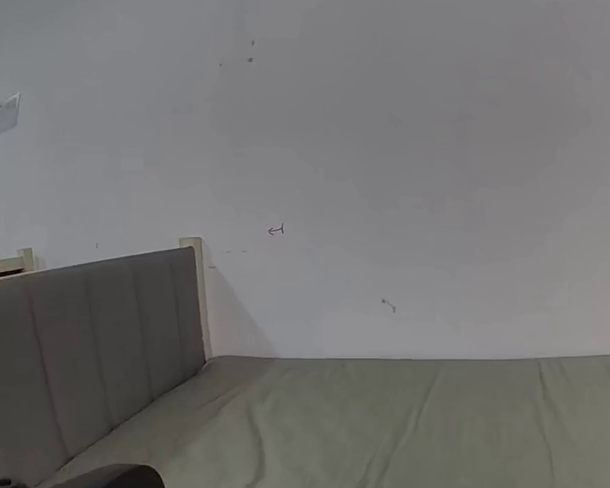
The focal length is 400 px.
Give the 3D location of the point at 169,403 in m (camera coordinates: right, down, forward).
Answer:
(-0.342, 0.371, 0.890)

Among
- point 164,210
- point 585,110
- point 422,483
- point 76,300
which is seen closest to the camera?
point 422,483

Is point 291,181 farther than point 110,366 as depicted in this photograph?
Yes

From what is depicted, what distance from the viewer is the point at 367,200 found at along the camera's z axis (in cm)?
111.3

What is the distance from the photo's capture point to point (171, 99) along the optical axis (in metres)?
1.255

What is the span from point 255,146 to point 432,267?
0.634m

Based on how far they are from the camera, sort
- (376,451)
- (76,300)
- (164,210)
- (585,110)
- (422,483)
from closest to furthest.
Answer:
(422,483), (376,451), (76,300), (585,110), (164,210)

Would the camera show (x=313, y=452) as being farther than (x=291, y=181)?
No

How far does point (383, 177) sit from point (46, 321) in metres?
0.895

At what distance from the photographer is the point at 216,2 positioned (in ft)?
3.938

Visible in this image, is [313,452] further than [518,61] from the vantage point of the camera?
No

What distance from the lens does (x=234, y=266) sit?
1.227m

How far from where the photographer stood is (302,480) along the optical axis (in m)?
0.561

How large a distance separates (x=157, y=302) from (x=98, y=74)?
0.961 metres

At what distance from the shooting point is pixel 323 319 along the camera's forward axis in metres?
1.167

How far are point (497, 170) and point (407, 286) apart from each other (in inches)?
16.59

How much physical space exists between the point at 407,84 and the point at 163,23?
0.887 meters

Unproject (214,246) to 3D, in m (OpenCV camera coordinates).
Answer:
(-0.284, 0.005, 1.240)

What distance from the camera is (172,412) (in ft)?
2.735

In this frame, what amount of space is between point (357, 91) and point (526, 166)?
0.531m

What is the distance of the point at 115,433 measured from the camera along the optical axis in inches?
28.90

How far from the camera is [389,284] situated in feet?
3.646

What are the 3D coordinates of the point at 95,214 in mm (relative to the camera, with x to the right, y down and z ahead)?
(-775, -118, 1359)
